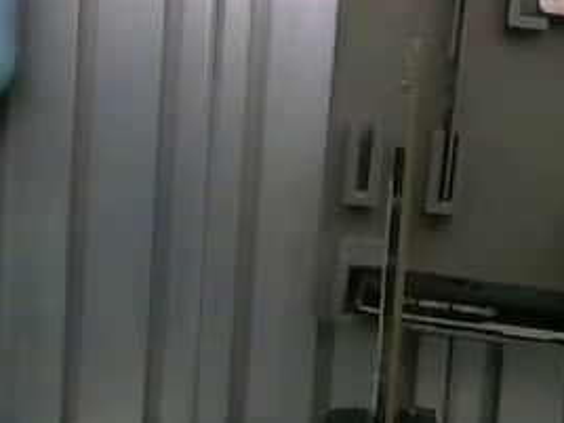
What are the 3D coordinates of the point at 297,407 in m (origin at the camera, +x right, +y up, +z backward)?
(0.008, -0.092, -0.397)

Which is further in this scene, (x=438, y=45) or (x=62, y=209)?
(x=62, y=209)

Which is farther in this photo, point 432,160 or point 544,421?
point 544,421

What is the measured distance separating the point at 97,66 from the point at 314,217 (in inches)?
4.81

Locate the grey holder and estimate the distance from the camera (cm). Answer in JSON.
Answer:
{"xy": [504, 171], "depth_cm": 37.1}

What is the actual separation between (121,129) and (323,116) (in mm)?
94

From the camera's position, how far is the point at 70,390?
402mm

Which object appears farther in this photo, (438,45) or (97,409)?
(97,409)

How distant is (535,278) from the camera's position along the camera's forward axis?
1.233ft

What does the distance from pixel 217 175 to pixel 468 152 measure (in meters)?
0.115

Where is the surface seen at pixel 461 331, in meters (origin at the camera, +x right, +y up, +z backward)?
(0.068, -0.045, -0.310)

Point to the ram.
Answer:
(398, 253)

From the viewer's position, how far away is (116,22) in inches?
15.03

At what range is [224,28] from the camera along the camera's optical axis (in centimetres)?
37.9

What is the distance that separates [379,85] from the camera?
1.217 ft

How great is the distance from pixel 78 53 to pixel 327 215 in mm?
137

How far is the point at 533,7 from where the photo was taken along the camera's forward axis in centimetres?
35.3

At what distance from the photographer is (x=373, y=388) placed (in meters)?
0.401

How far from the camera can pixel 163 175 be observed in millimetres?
388
